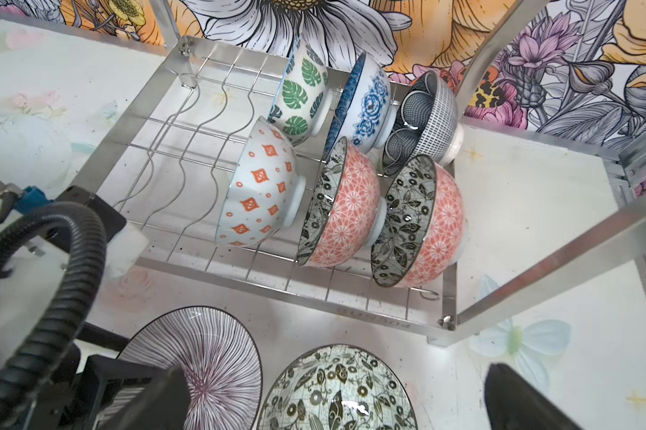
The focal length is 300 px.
In the gripper's forward direction, the gap from the tips to the leaf-patterned bowl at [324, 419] measures 89 millimeters.
To line up on the leaf-patterned bowl, the camera view shows the gripper should go down.
